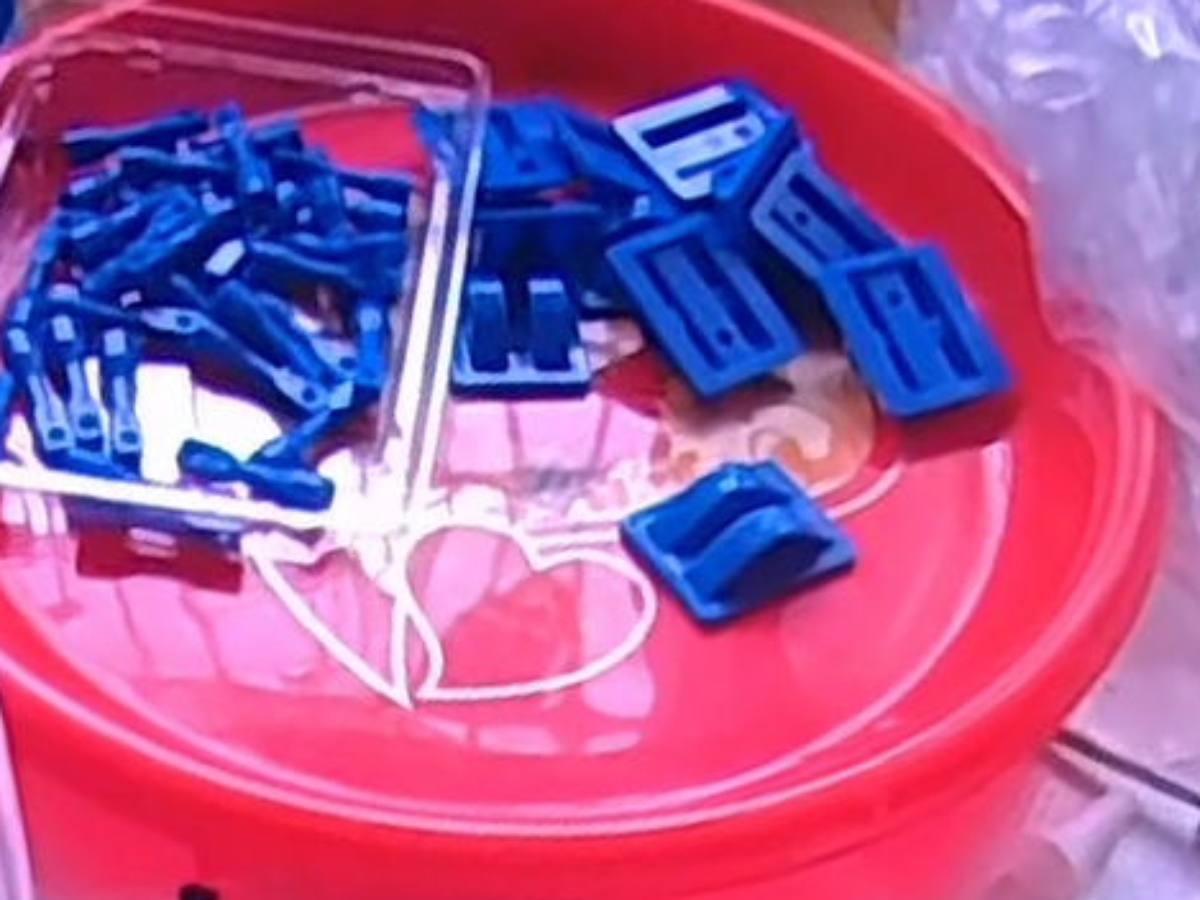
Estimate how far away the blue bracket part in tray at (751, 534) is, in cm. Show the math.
Edge pixels: (658, 583), (814, 499)
Real size ≈ 3.9 cm
Size in the image = √((814 − 658)² + (583 − 499)²) = 177 px
Focal length ≈ 2060 px
Depth = focal length × real size / size in the image = 2060 × 3.9 / 177 = 45.4 cm
